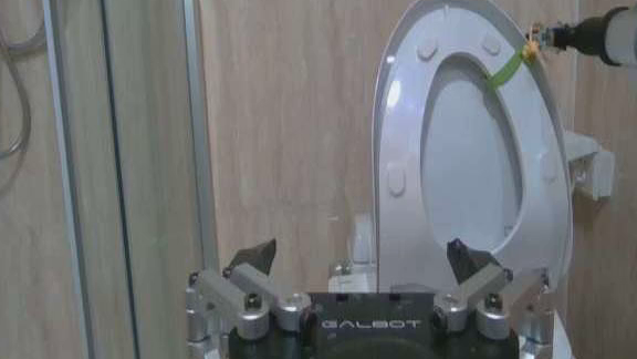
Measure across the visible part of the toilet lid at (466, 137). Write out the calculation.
Actual span ≈ 37.2 cm
Opposite edges: (373, 140), (562, 135)
Span in the image = √((562 - 373)² + (140 - 135)²) = 189 px
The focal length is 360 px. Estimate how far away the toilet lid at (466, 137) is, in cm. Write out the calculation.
Depth = focal length × actual span / span in the image = 360 × 37.2 / 189 = 70.9 cm
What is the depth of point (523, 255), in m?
0.70
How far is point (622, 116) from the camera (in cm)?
90.9
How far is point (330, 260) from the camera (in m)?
1.03
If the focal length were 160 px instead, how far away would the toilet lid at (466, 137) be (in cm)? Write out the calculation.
Depth = focal length × actual span / span in the image = 160 × 37.2 / 189 = 31.5 cm
